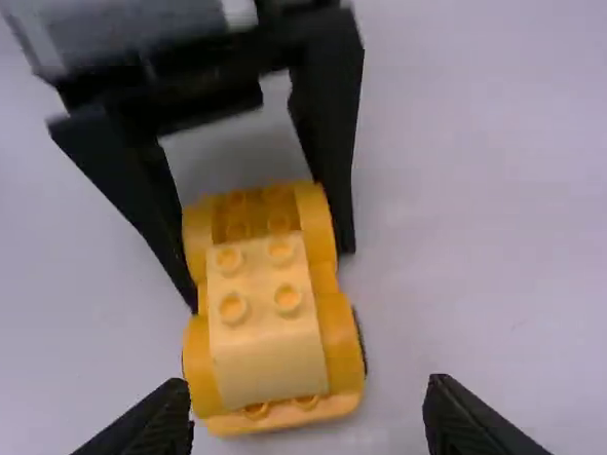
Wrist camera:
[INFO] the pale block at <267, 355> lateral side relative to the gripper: left
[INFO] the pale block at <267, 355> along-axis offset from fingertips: 0.023 meters
